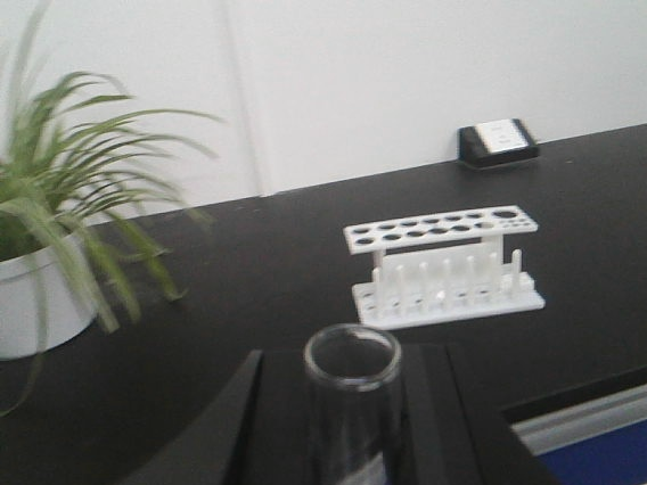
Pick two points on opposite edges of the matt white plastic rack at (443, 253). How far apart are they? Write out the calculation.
True span ≈ 13.7 cm
Endpoints: (438, 213), (452, 320)
Span in the image = √((452 - 438)² + (320 - 213)²) = 108 px
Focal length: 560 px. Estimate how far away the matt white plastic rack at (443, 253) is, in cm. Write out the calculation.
Distance = focal length × true span / span in the image = 560 × 13.7 / 108 = 71.0 cm
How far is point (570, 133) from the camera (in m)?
1.319
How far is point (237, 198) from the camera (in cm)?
112.5
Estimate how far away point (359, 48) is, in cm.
108.8
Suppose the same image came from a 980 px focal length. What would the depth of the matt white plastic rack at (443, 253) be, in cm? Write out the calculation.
Distance = focal length × true span / span in the image = 980 × 13.7 / 108 = 124.3 cm
